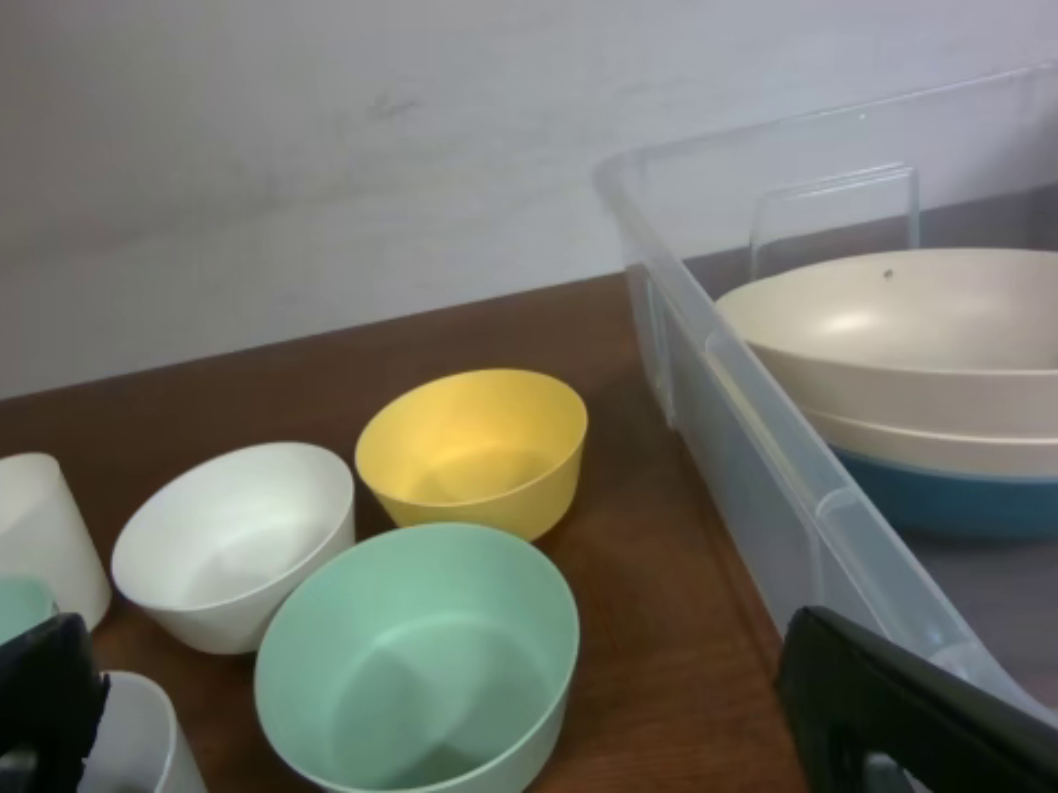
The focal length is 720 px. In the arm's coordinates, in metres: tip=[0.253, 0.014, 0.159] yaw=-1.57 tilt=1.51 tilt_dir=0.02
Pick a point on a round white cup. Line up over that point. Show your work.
Round white cup: pixel (241, 527)
Spot straight below the gripper: below the picture
Offset right in the picture ≈ -0.148 m
Offset up in the picture ≈ 0.239 m
Picture right, in the arm's axes = (cos(yaw), sin(yaw)) = (cos(-1.57), sin(-1.57)) = (0.001, -1.000)
Picture up, in the arm's axes = (-sin(yaw), cos(yaw)) = (1.000, 0.001)
Move = offset right · picture right + offset up · picture up = -0.148 · (0.001, -1.000) + 0.239 · (1.000, 0.001) = (0.239, 0.148) m
New position = tip + move = (0.253, 0.014) + (0.239, 0.148) = (0.492, 0.162) m
Length of the move = √(0.239² + 0.148²) = 0.281 m
Lined up to begin with (within 0.02 m)? 0.281 ≥ 0.02, so no
